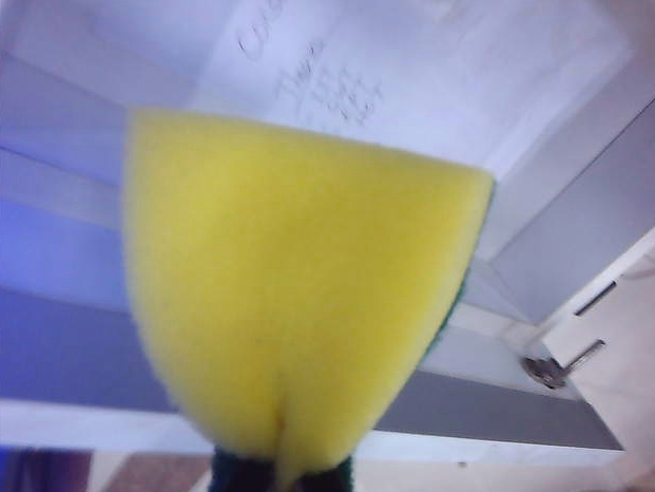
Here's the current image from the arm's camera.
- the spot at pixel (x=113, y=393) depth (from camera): 13.5cm
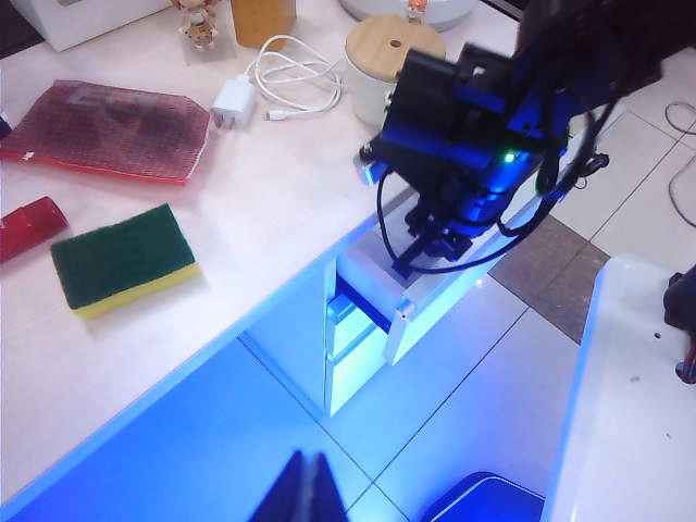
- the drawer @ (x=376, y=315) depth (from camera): 62.0cm
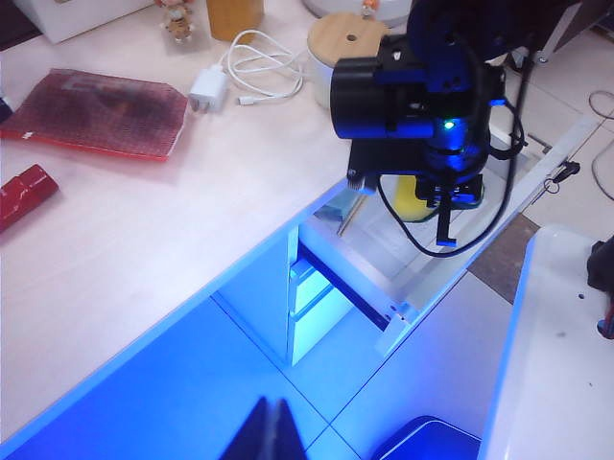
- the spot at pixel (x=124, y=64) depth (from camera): 58.0cm
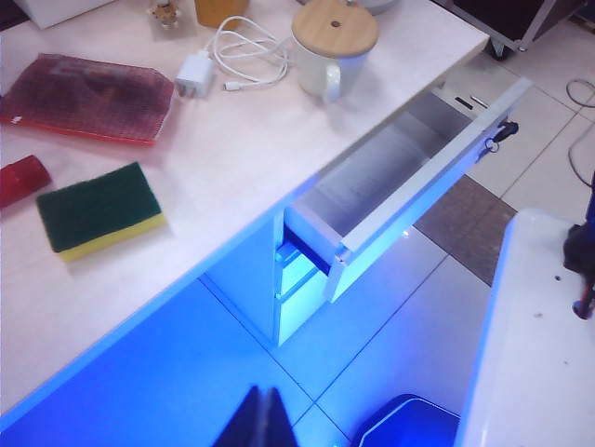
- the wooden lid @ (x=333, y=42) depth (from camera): 48.9cm
